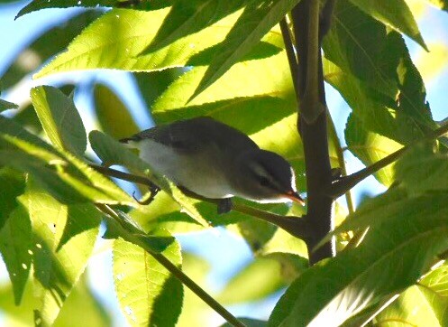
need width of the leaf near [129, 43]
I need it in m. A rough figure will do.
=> 0.04
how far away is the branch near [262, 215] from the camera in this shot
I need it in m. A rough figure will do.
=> 0.77
